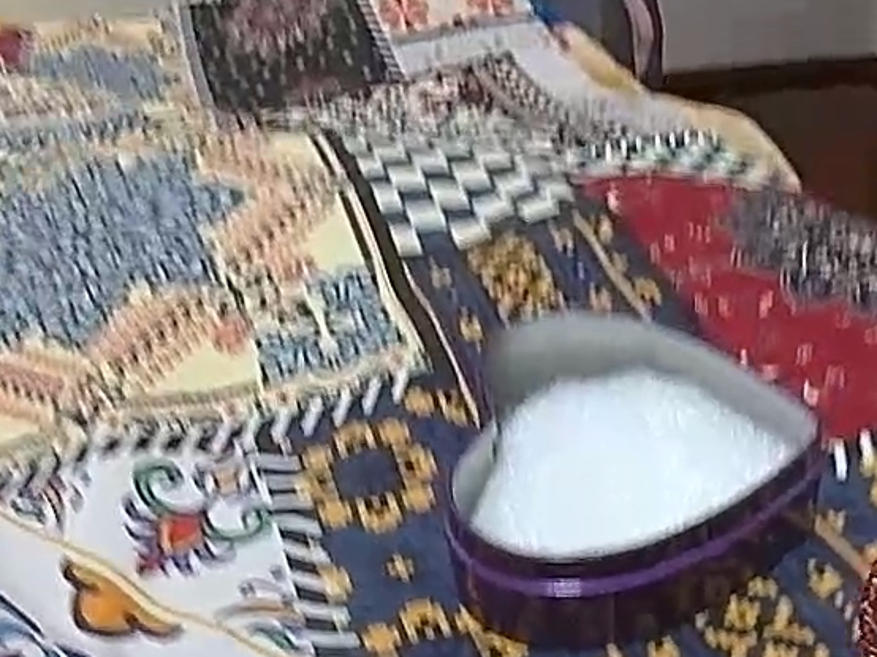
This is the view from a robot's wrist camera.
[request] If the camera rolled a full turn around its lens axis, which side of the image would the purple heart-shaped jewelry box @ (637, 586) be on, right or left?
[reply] right
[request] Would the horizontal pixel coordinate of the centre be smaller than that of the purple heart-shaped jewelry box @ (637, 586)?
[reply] yes
